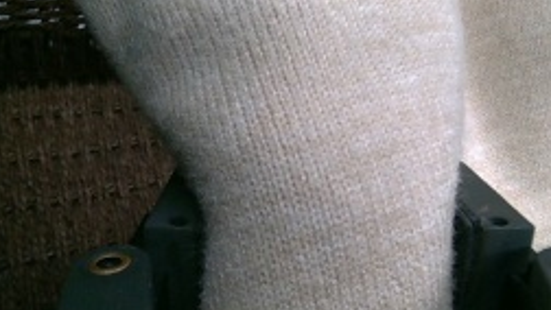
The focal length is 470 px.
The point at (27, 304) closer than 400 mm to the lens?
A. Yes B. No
A
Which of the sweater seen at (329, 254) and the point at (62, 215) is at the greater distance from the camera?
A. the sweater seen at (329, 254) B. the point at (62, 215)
B
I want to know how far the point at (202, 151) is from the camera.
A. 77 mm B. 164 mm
A
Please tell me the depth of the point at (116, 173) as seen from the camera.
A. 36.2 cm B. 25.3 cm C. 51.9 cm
B
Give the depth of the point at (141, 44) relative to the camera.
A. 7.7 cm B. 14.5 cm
A
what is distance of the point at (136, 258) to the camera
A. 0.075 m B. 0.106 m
A
